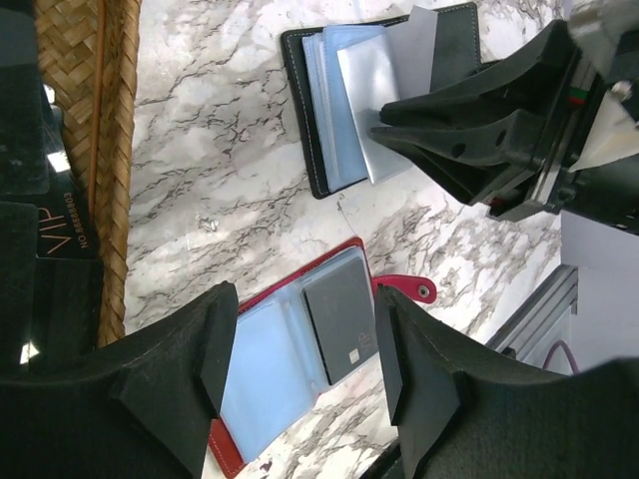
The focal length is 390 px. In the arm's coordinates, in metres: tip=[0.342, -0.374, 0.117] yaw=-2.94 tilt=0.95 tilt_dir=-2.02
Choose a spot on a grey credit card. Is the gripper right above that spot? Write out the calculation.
Grey credit card: at (337, 299)
Where the gripper would land: (199, 255)
Offset right in the image ≈ 0.096 m
Offset up in the image ≈ -0.042 m
Image right, in the arm's axes = (cos(yaw), sin(yaw)) = (cos(-2.94), sin(-2.94)) = (-0.980, -0.200)
Image up, in the arm's axes = (-sin(yaw), cos(yaw)) = (0.200, -0.980)
Move = offset right × image right + offset up × image up = 0.096 × (-0.980, -0.200) + (-0.042) × (0.200, -0.980) = (-0.102, 0.022) m
Goal = tip + move = (0.342, -0.374) + (-0.102, 0.022) = (0.240, -0.352) m
Length of the move = √((-0.102)² + 0.022²) = 0.104 m
Lined up (within 0.02 m)? 0.104 ≥ 0.02, so no
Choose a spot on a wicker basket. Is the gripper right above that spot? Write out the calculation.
Wicker basket: at (87, 37)
Where the gripper would land: (199, 255)
Offset right in the image ≈ -0.048 m
Offset up in the image ≈ 0.105 m
Image right, in the arm's axes = (cos(yaw), sin(yaw)) = (cos(-2.94), sin(-2.94)) = (-0.980, -0.200)
Image up, in the arm's axes = (-sin(yaw), cos(yaw)) = (0.200, -0.980)
Move = offset right × image right + offset up × image up = -0.048 × (-0.980, -0.200) + 0.105 × (0.200, -0.980) = (0.068, -0.093) m
Goal = tip + move = (0.342, -0.374) + (0.068, -0.093) = (0.410, -0.467) m
Length of the move = √(0.068² + (-0.093)²) = 0.115 m
Lined up (within 0.02 m)? 0.115 ≥ 0.02, so no
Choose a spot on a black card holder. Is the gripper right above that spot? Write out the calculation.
Black card holder: at (462, 39)
Where the gripper would land: (199, 255)
Offset right in the image ≈ 0.207 m
Offset up in the image ≈ 0.152 m
Image right, in the arm's axes = (cos(yaw), sin(yaw)) = (cos(-2.94), sin(-2.94)) = (-0.980, -0.200)
Image up, in the arm's axes = (-sin(yaw), cos(yaw)) = (0.200, -0.980)
Move = offset right × image right + offset up × image up = 0.207 × (-0.980, -0.200) + 0.152 × (0.200, -0.980) = (-0.172, -0.190) m
Goal = tip + move = (0.342, -0.374) + (-0.172, -0.190) = (0.170, -0.564) m
Length of the move = √((-0.172)² + (-0.190)²) = 0.256 m
Lined up (within 0.02 m)? 0.256 ≥ 0.02, so no
